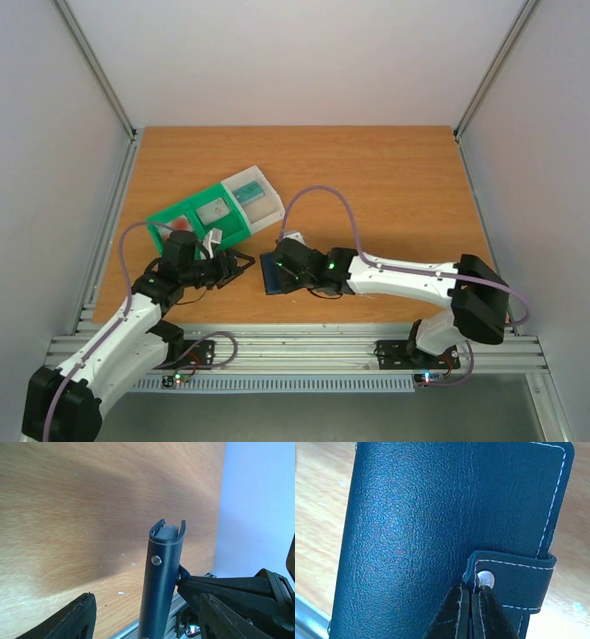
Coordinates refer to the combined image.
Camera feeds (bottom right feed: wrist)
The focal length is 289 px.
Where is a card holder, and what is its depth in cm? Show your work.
Location: (449, 537)
Opposite edges: (342, 537), (552, 572)
Size in pixels = √((552 − 342)² + (572 − 537)²) = 213 px
Real size ≈ 7.5 cm
Depth = focal length × real size / size in pixels = 289 × 7.5 / 213 = 10.2 cm
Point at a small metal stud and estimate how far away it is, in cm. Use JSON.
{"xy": [484, 579], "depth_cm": 9.5}
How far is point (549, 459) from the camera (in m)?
0.10
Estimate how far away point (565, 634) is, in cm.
17.7
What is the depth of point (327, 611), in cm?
21.9
